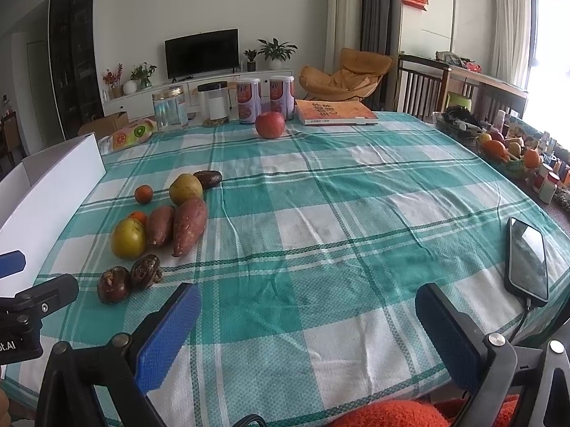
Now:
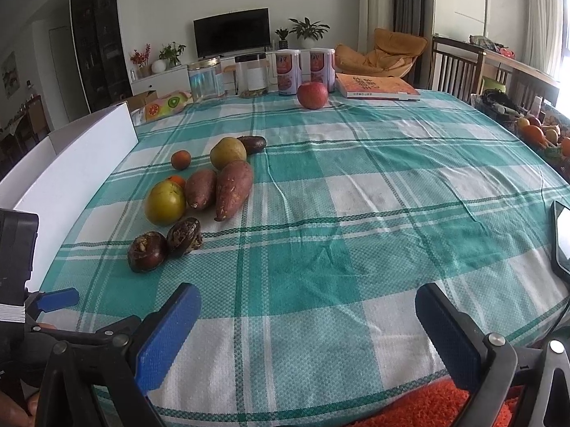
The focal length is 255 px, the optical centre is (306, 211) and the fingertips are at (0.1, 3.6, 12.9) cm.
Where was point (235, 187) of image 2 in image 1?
[189, 225]
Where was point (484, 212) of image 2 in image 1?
[432, 237]
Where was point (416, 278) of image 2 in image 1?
[356, 307]
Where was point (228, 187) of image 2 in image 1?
[183, 225]
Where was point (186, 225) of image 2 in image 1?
[146, 262]
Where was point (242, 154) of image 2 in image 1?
[198, 191]
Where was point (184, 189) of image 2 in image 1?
[145, 225]
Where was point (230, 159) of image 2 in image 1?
[186, 196]
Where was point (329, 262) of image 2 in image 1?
[274, 294]
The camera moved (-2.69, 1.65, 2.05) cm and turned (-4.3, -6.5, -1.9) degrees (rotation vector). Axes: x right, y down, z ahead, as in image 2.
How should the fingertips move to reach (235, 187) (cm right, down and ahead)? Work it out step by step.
In image 1: (189, 225)
Lens distortion: too large to triangulate
Depth by eye ≈ 26.2 cm
Right of the camera ≈ -7.6 cm
Down from the camera ≈ -2.6 cm
From the fingertips = (right, down, depth) − fingertips = (-7.6, -2.6, 26.2) − (0.1, 3.6, 12.9) = (-7.7, -6.2, 13.3) cm
Would closing now pinch that exact spot? no
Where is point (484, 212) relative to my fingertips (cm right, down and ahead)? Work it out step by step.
In image 1: (432, 237)
Lens distortion: too large to triangulate
Depth by eye ≈ 26.0 cm
Right of the camera ≈ 22.1 cm
Down from the camera ≈ 0.1 cm
From the fingertips = (right, down, depth) − fingertips = (22.1, 0.1, 26.0) − (0.1, 3.6, 12.9) = (22.0, -3.5, 13.1) cm
Would closing now pinch that exact spot? no
